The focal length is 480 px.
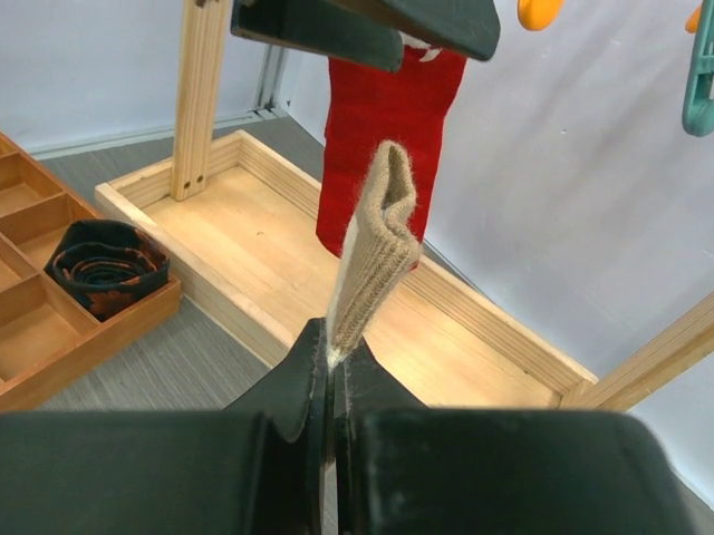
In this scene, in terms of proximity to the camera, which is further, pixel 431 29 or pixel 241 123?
pixel 241 123

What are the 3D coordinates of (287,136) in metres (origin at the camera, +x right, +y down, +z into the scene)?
(-0.119, -0.223, 0.822)

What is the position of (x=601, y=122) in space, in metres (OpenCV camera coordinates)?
(0.267, -0.159, 0.537)

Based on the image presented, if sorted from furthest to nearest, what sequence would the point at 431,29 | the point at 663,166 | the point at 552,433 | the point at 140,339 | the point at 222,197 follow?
the point at 222,197, the point at 663,166, the point at 140,339, the point at 431,29, the point at 552,433

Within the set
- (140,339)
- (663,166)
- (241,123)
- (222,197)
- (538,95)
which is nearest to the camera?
(140,339)

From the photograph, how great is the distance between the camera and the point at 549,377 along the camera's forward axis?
59.0cm

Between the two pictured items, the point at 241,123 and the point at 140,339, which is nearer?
the point at 140,339

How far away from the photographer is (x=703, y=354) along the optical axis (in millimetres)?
354

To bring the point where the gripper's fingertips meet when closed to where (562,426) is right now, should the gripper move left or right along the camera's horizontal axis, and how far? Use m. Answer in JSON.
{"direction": "right", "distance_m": 0.023}

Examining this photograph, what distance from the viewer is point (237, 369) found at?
48.5 centimetres

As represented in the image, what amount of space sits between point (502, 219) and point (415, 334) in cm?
20.4

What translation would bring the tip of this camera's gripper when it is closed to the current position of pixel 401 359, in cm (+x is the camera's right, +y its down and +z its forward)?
(5.9, 8.6, 40.8)

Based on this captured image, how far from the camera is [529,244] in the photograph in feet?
2.108

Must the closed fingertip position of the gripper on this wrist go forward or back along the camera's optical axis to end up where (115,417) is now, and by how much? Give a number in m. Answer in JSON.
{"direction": "back", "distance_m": 0.115}

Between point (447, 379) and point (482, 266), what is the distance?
0.209 m

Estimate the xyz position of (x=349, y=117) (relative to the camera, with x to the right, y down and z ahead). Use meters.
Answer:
(-0.005, -0.094, 0.304)

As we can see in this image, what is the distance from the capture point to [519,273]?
2.187 ft

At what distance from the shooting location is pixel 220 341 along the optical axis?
500 mm

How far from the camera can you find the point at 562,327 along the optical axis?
645mm

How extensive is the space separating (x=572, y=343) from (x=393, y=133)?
0.466 m

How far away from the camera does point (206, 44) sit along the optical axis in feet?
1.607

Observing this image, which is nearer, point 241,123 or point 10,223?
point 10,223

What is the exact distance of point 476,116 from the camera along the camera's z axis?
2.082ft

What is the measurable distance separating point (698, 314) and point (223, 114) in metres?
0.765

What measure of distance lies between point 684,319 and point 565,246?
0.771ft

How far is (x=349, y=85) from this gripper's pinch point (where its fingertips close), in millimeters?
188
